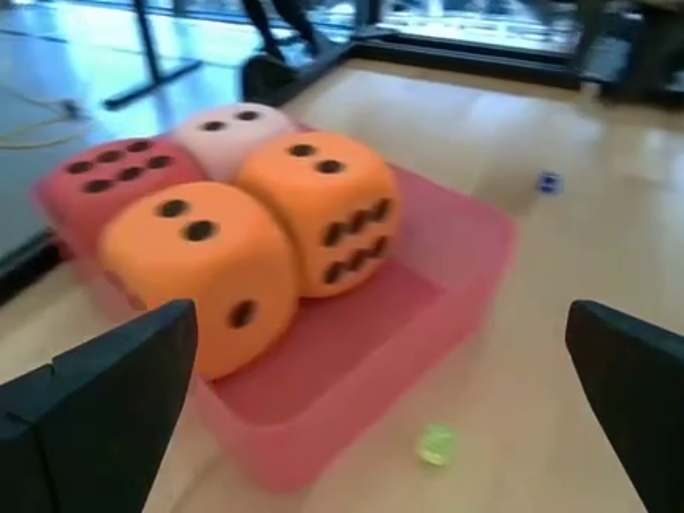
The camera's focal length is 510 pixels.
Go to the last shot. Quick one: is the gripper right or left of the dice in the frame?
right
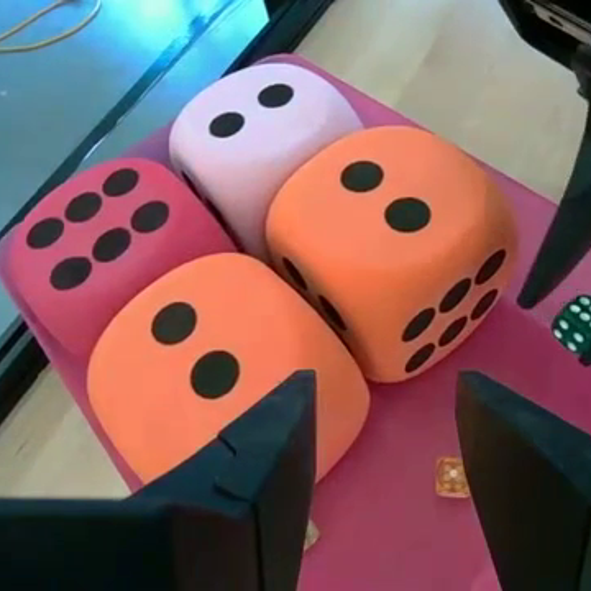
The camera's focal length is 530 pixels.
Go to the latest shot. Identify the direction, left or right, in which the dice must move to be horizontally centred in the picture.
left
